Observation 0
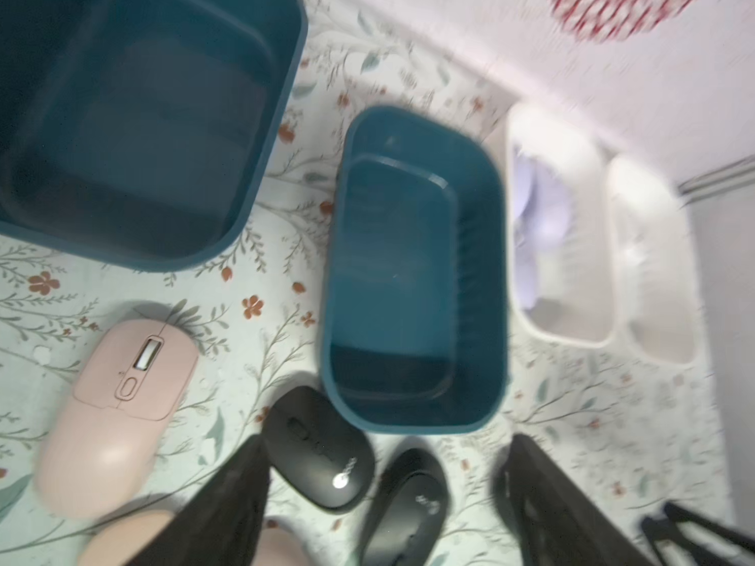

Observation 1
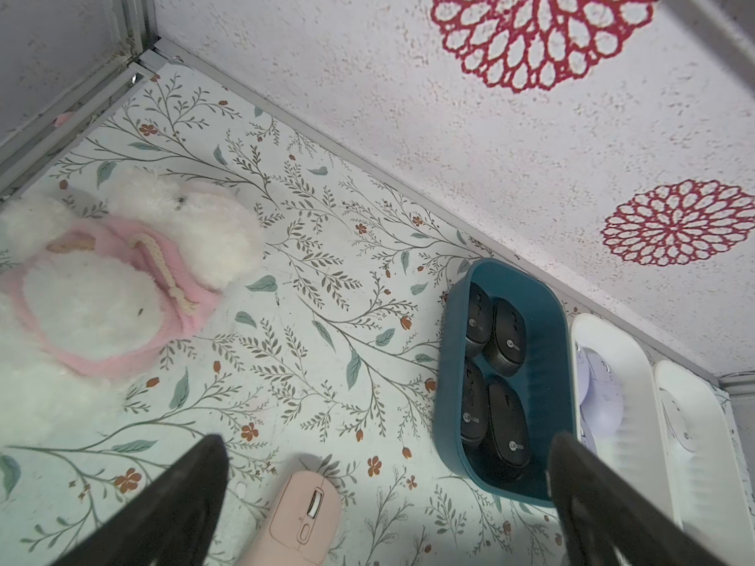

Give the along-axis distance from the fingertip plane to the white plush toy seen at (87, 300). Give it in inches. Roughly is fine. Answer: Approximately 3 inches.
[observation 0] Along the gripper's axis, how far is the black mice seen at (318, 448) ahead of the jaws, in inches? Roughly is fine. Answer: That'd be 4 inches.
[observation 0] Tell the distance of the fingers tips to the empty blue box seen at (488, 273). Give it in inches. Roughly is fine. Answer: The empty blue box seen at (488, 273) is 10 inches away.
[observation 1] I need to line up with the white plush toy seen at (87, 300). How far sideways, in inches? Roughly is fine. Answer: Just about 6 inches to the left.
